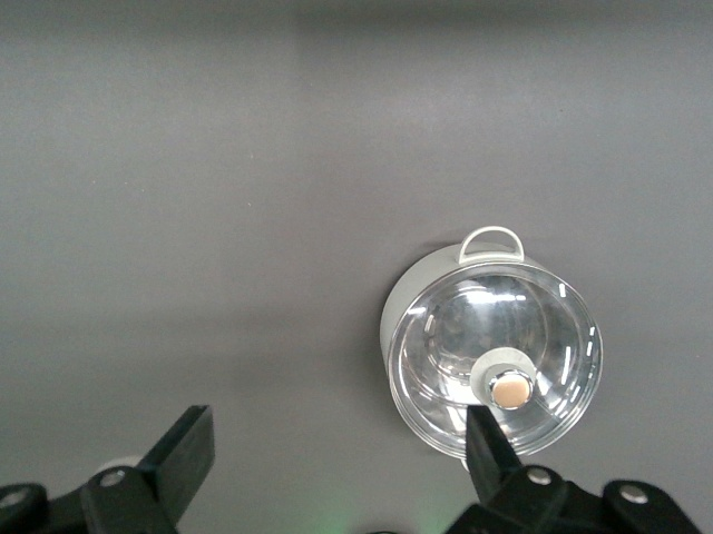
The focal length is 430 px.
the round tan knob at pixel (511,389)_width (millimetres): 43
foreground pick, the pale grey-green metal pot at pixel (446,317) vs the round tan knob at pixel (511,389): round tan knob
